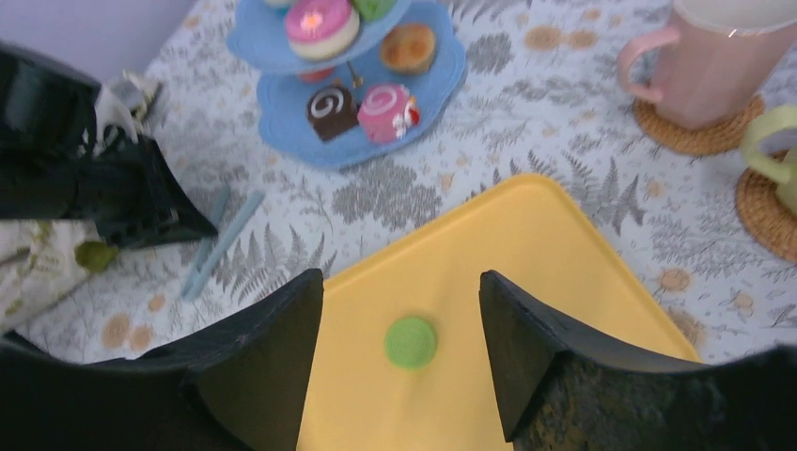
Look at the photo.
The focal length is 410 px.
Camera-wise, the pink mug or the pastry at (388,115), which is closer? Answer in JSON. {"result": "pink mug"}
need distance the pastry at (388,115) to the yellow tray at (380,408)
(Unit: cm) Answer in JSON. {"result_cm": 27.1}
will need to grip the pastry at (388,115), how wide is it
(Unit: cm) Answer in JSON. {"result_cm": 5.9}
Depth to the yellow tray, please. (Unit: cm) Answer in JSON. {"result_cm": 33.3}
